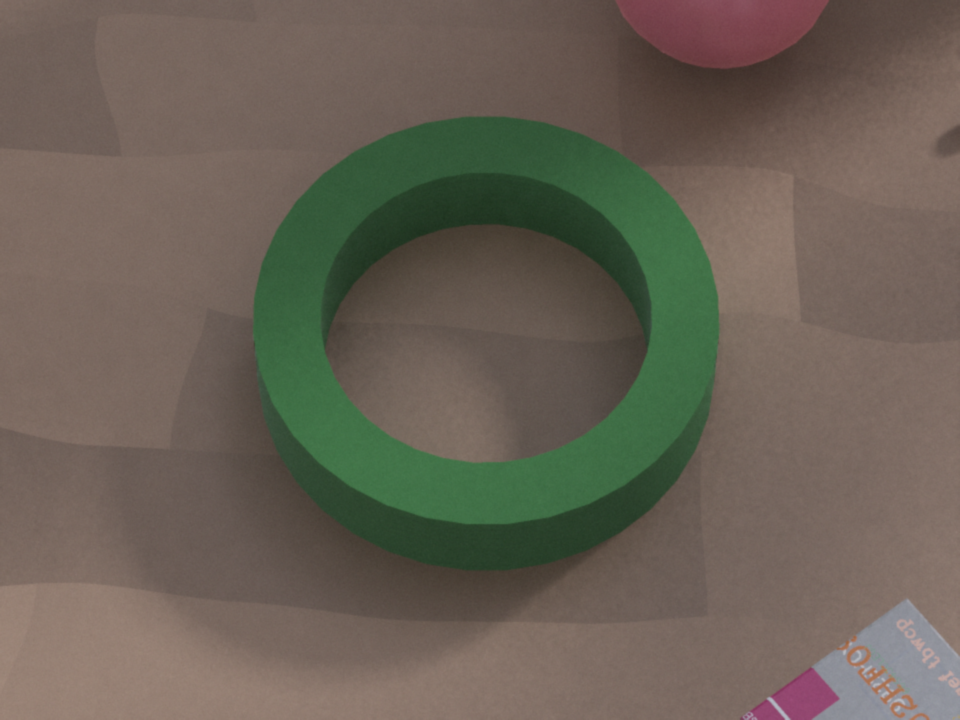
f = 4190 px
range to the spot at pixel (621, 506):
947 mm.
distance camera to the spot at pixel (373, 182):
975 mm.
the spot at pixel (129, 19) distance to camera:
1025 mm.
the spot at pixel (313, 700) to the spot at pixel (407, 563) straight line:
40 mm.
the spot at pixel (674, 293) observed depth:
961 mm.
